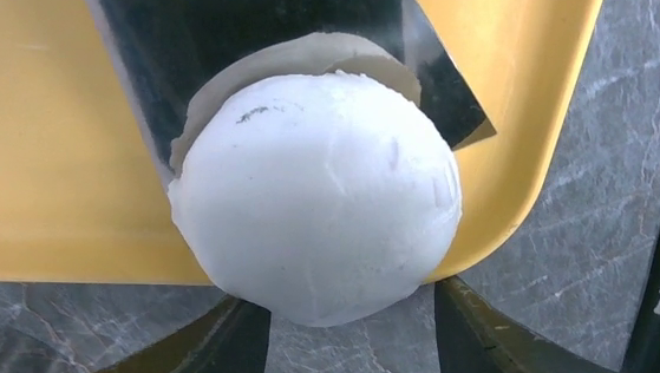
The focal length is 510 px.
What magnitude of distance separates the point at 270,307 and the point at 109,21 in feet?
0.22

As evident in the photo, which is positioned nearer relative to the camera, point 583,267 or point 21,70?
point 21,70

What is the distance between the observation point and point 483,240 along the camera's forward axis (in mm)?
135

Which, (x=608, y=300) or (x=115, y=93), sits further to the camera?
(x=608, y=300)

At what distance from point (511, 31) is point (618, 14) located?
0.03 m

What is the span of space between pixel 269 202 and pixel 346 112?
0.02m

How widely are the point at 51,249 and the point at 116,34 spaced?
6.6 centimetres

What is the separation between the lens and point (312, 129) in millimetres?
100

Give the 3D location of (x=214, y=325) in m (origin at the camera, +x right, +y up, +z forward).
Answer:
(-0.023, -0.028, 0.102)

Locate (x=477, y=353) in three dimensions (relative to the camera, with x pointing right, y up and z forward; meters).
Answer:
(0.028, -0.032, 0.093)

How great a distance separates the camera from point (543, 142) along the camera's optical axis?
0.398ft

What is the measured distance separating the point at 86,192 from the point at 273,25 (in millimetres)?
65

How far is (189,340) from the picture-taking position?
0.09 metres

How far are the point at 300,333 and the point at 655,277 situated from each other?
0.11 meters

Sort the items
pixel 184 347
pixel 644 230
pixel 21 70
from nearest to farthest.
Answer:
pixel 184 347, pixel 21 70, pixel 644 230

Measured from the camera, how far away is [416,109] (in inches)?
4.20

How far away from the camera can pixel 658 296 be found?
0.519ft

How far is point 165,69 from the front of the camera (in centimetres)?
10.7

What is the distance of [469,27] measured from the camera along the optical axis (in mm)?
112

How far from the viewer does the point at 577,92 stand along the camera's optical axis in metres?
0.12

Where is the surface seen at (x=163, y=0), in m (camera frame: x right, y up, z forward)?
(-0.032, 0.035, 0.101)

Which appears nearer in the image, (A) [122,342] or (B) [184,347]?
(B) [184,347]

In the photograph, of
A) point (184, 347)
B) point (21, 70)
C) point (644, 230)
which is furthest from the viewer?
point (644, 230)
